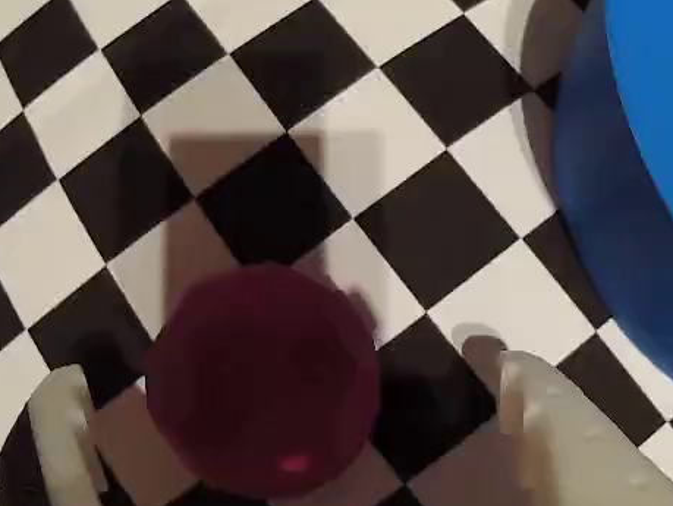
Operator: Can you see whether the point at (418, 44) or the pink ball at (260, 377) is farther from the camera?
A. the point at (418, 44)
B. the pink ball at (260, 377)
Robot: A
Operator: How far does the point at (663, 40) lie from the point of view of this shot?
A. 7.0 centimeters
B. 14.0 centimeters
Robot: B
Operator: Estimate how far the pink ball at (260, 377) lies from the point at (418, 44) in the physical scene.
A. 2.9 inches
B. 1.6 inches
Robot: A
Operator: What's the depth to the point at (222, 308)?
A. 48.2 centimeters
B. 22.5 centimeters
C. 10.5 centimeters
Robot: C
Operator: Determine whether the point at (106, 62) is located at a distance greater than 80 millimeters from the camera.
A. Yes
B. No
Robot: A
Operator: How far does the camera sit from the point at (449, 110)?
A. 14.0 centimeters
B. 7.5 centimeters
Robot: A
